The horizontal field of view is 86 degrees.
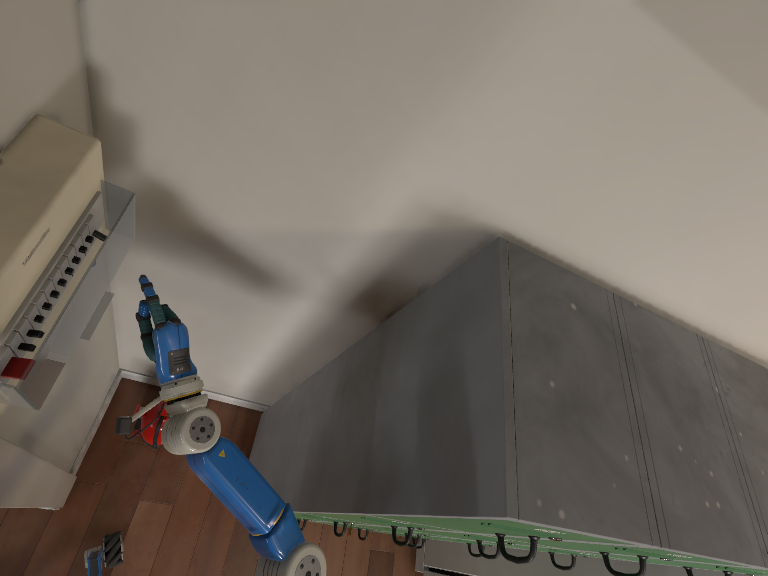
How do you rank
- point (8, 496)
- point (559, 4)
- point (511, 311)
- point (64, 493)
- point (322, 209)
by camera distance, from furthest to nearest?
point (64, 493) → point (8, 496) → point (322, 209) → point (511, 311) → point (559, 4)

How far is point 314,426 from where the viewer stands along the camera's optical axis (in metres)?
1.305

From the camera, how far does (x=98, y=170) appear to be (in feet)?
1.841

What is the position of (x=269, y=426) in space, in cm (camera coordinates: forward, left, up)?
(187.6, 51.8, -62.7)

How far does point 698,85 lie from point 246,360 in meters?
1.475

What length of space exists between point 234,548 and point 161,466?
1.615 feet

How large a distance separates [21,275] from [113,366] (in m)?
1.453

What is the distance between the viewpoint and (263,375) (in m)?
1.683

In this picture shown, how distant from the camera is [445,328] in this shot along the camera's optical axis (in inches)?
31.59

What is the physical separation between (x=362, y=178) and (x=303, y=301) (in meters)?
0.490

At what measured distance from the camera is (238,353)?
1.500 meters

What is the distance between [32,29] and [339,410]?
978 mm

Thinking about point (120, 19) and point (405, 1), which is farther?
point (120, 19)

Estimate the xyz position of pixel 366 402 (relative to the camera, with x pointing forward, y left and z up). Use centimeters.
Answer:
(101.3, 4.3, -28.0)

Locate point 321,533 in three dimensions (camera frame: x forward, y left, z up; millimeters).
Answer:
(2051, 309, -1215)

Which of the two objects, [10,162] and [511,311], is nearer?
[10,162]

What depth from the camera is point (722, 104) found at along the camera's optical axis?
51.7 centimetres

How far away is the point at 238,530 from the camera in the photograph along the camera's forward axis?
1893 millimetres

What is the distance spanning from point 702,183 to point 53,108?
0.919 metres

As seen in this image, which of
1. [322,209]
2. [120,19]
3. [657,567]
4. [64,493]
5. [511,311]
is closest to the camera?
[120,19]

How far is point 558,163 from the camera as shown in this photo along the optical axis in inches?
24.54

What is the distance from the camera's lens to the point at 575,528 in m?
0.557

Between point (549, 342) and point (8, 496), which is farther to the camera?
point (8, 496)
